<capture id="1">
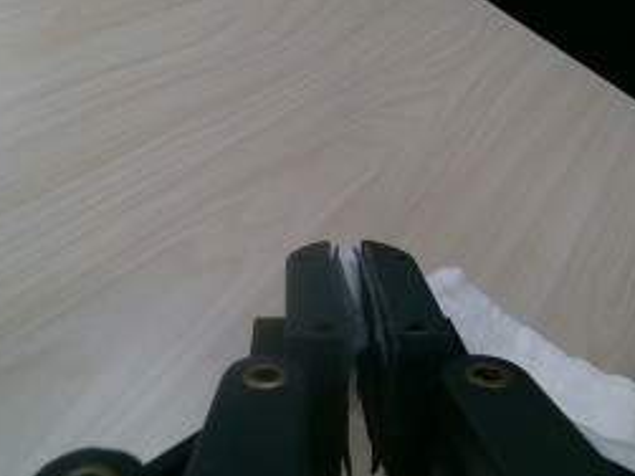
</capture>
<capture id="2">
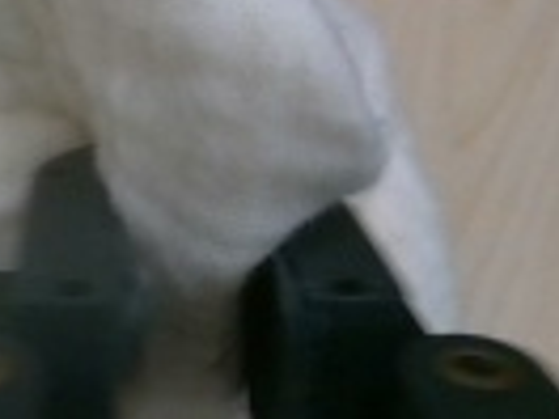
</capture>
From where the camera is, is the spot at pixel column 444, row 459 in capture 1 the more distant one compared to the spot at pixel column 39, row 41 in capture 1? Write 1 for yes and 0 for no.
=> 0
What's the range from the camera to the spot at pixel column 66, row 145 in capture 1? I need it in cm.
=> 26.0 cm
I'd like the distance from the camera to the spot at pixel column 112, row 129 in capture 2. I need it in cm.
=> 9.3 cm
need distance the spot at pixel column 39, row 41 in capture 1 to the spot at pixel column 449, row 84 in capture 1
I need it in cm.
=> 28.1 cm
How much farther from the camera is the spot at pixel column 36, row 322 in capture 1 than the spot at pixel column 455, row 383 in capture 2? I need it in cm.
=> 12.9 cm
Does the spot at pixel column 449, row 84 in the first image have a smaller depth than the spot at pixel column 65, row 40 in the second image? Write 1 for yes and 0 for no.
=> 0
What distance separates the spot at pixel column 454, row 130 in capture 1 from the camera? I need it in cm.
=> 38.7 cm
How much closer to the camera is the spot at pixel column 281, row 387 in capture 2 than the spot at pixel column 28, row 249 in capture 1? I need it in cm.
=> 14.1 cm
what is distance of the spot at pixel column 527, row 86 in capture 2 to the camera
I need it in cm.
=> 20.0 cm
